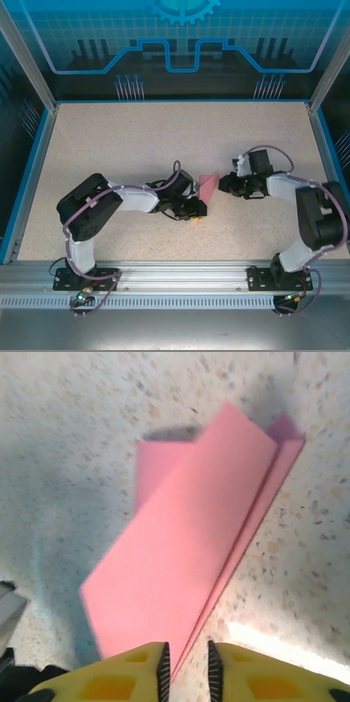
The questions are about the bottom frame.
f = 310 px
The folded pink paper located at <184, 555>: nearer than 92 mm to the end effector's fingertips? Yes
